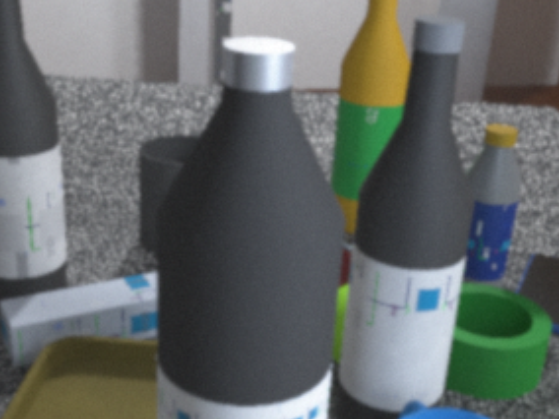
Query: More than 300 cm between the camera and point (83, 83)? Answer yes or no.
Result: No
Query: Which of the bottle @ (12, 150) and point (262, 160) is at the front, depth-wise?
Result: Point (262, 160)
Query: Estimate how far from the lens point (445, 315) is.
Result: 53.8 cm
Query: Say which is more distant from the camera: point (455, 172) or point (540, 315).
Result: Point (540, 315)
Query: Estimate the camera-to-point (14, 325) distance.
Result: 63.6 cm
